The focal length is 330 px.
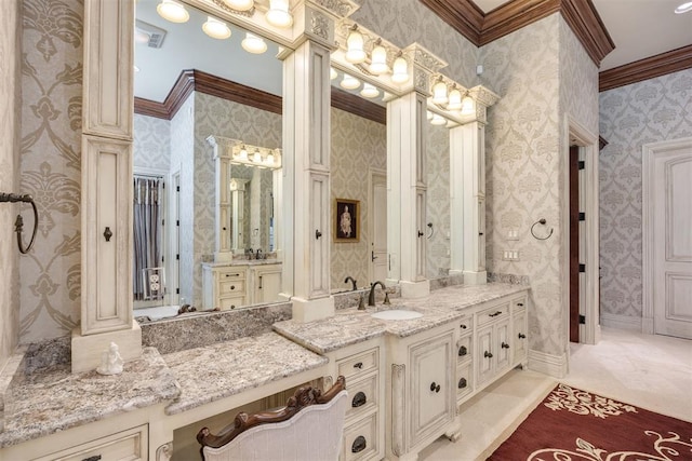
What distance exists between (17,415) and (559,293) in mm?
3588

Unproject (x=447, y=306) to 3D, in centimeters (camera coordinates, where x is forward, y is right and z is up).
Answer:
(234, 71, -53)

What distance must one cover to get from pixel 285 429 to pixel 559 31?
3.93 metres

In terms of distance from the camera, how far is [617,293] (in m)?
4.61

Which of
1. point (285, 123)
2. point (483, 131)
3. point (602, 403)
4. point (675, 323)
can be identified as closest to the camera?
point (285, 123)

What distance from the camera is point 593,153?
3.91 m

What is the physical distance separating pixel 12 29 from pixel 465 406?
3162 mm

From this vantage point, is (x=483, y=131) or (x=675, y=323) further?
(x=675, y=323)

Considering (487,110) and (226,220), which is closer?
(226,220)

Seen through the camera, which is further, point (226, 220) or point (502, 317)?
point (502, 317)

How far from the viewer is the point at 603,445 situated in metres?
2.05

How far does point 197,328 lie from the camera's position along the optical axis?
1.61m

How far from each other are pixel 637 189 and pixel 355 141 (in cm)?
423

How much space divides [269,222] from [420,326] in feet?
3.39

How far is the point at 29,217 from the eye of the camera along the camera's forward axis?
1.27m

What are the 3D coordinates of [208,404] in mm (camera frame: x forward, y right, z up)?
(1163, -479, -605)

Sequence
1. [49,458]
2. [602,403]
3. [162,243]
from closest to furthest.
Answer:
[49,458], [162,243], [602,403]

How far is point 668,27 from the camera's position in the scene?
12.1 feet

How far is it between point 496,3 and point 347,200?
2.71 meters

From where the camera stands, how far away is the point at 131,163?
133 centimetres

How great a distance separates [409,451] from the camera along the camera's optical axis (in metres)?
1.77

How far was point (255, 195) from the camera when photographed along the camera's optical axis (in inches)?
76.1

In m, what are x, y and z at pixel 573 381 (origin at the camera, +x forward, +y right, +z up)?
(2.95, 2.01, -1.33)
